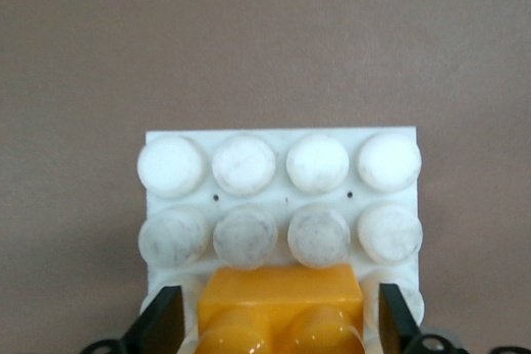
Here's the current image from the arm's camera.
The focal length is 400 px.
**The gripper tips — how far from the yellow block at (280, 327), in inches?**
approximately 0.9 inches

